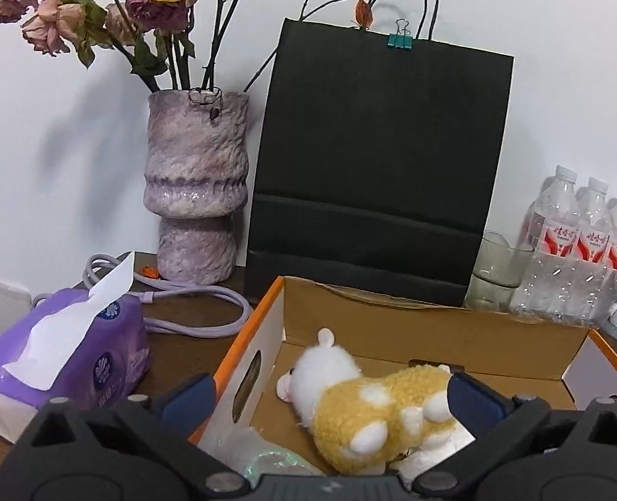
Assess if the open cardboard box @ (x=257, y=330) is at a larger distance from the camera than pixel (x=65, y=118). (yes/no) no
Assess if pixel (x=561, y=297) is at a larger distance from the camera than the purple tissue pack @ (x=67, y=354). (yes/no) yes
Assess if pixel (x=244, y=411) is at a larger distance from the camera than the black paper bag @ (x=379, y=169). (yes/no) no
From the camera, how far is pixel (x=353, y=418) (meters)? 0.193
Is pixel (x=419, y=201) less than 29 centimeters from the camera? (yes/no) no
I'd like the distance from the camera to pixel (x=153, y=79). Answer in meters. 0.369
